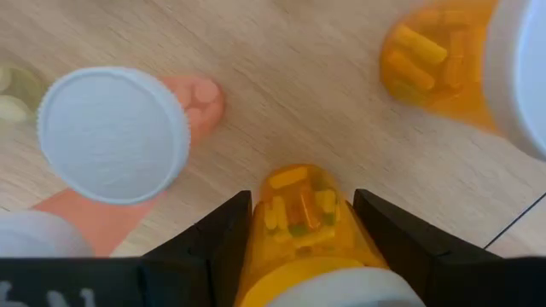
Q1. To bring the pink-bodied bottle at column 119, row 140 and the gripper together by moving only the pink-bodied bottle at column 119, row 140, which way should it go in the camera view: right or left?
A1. right

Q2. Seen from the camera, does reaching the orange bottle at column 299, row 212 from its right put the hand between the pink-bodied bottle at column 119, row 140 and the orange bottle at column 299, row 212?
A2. no

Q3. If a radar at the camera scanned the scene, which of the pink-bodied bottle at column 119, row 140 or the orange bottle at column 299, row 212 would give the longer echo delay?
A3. the orange bottle

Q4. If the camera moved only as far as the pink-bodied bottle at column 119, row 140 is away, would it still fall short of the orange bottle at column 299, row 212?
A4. yes

